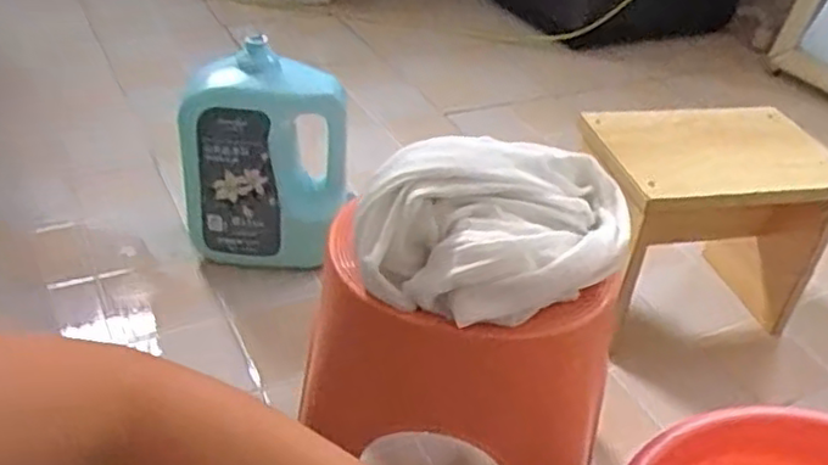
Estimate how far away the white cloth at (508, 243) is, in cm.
67.0
